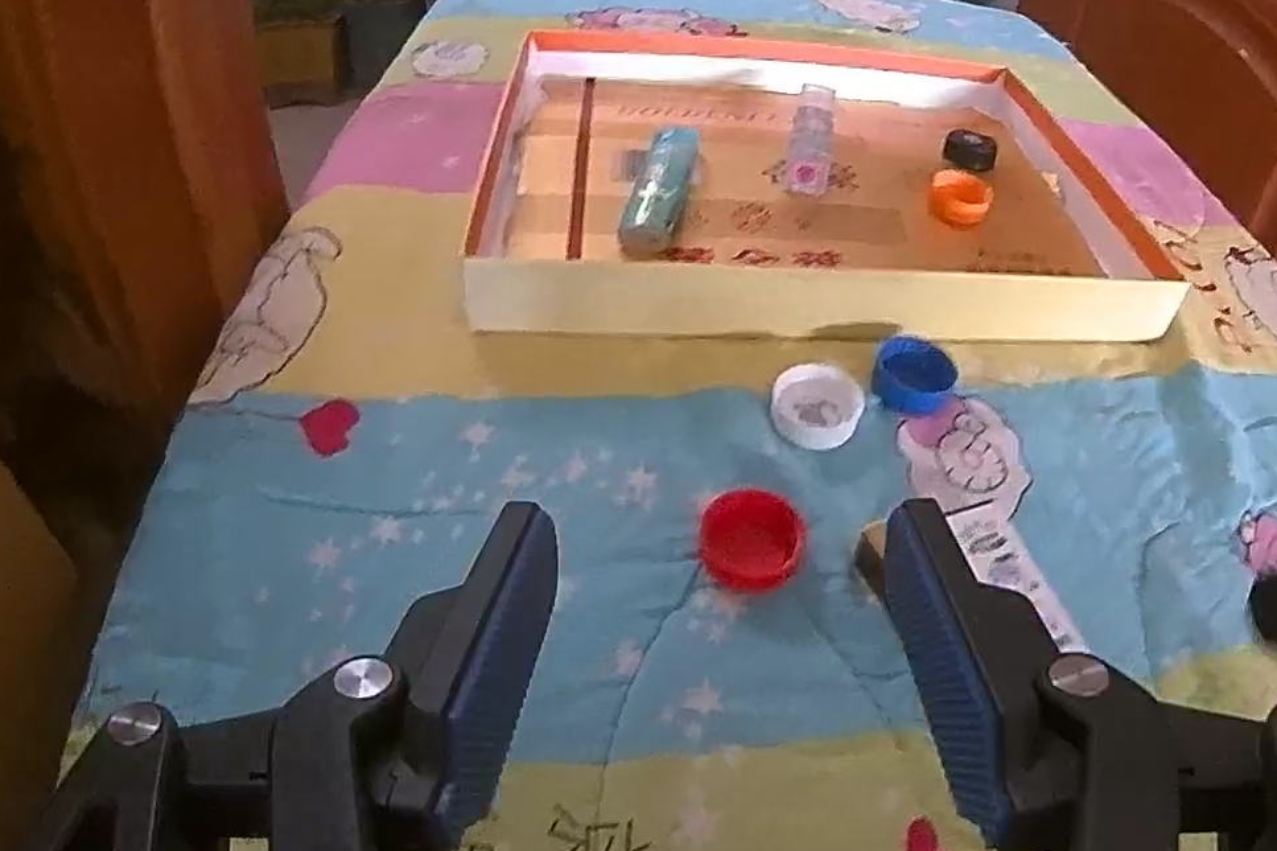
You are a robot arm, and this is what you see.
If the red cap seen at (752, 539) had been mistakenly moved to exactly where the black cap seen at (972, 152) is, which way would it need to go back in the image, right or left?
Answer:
left
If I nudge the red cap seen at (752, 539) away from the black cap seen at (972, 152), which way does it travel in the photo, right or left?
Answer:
left
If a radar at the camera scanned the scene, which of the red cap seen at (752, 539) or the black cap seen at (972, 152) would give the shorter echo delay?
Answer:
the red cap
